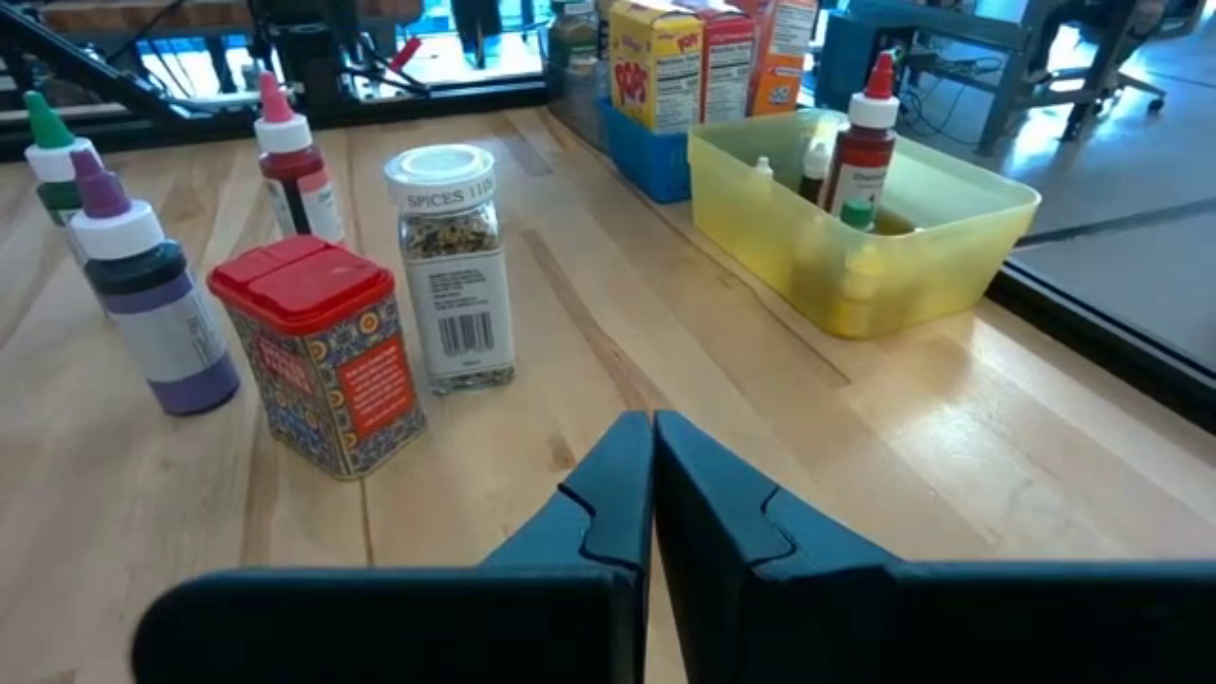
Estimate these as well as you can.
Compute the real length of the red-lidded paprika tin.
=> 99 mm.
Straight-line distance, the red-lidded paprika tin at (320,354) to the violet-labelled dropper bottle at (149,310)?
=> 96 mm.
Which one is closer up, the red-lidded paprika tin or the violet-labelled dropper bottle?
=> The red-lidded paprika tin.
